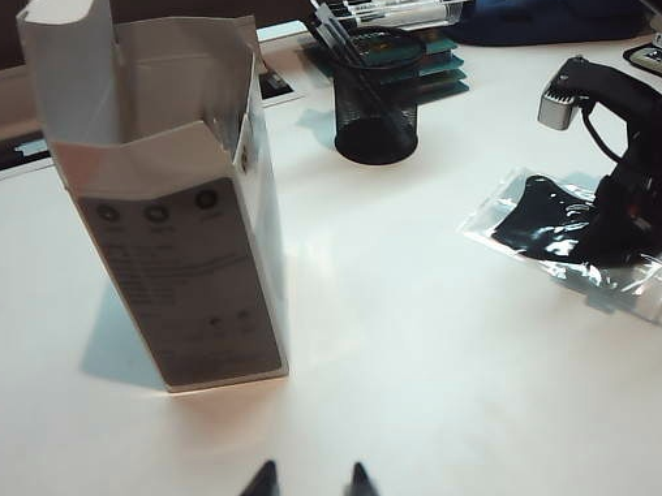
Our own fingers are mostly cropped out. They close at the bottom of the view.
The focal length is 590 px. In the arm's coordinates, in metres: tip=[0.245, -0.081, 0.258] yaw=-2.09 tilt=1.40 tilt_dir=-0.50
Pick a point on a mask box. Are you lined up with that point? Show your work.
Mask box: pixel (179, 233)
Where the gripper would land if lowered straight down: below the image
Offset right in the image ≈ -0.095 m
Offset up in the image ≈ 0.180 m
Image right, in the arm's axes = (cos(yaw), sin(yaw)) = (cos(-2.09), sin(-2.09)) = (-0.496, -0.868)
Image up, in the arm's axes = (-sin(yaw), cos(yaw)) = (0.868, -0.496)
Move = offset right × image right + offset up × image up = -0.095 × (-0.496, -0.868) + 0.180 × (0.868, -0.496) = (0.203, -0.007) m
Target = tip + move = (0.245, -0.081) + (0.203, -0.007) = (0.448, -0.088) m
Distance to move = √(0.203² + (-0.007)²) = 0.203 m
Lined up (within 0.02 m)? 0.203 ≥ 0.02, so no
